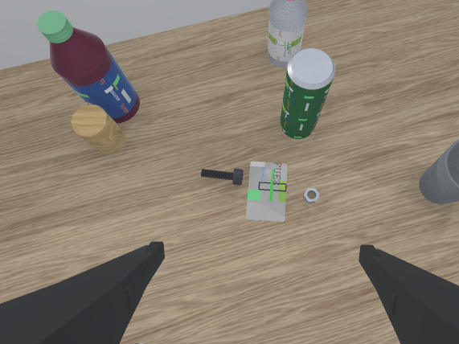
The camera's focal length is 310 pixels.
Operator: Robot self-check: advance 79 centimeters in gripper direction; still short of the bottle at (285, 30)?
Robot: Nope
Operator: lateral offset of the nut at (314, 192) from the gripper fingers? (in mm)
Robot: right 73
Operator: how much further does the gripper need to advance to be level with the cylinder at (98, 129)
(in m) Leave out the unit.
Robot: 0.284
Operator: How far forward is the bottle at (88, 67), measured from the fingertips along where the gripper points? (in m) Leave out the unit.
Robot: 0.265
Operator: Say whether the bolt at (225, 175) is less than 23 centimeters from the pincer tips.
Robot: Nope
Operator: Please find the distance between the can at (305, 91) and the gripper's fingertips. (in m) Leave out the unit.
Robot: 0.255
